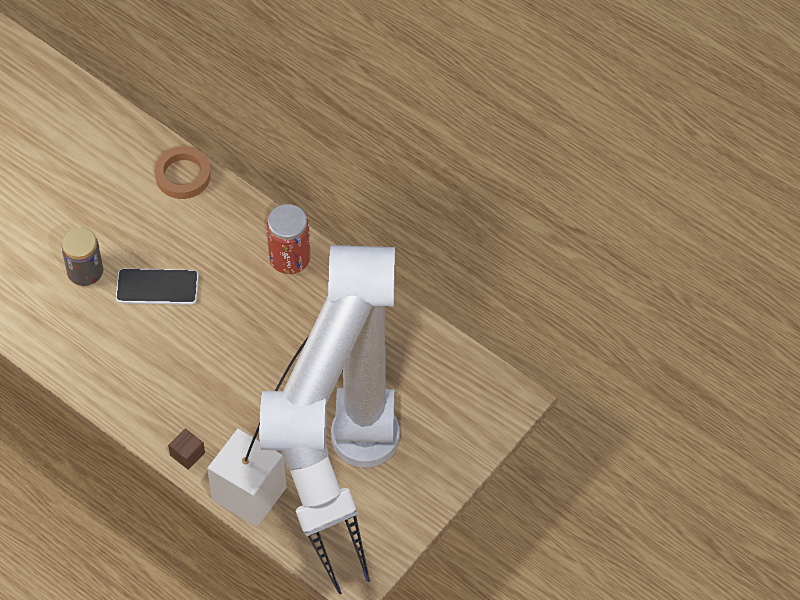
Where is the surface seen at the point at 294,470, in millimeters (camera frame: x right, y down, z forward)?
(-176, 284, 3981)

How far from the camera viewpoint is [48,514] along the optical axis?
525.2 cm

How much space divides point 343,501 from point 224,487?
41.9 cm

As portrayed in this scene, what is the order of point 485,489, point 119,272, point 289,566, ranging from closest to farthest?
1. point 289,566
2. point 119,272
3. point 485,489

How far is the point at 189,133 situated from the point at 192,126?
0.021 meters

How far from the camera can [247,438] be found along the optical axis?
4373mm

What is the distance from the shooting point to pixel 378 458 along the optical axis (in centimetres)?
447.4

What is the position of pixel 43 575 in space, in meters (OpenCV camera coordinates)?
(-0.772, 0.597, 5.179)

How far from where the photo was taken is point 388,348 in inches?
182.24

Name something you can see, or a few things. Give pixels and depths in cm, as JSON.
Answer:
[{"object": "jar", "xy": [288, 239], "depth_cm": 459.9}]

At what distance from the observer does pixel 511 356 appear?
5458 mm

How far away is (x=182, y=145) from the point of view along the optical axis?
4.864 metres

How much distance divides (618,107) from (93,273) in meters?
1.661

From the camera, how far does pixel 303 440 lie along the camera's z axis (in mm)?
3946

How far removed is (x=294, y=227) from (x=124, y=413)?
48.2 cm

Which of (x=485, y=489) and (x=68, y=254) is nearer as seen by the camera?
(x=68, y=254)

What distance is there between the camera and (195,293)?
4679mm

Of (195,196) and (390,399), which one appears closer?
(390,399)
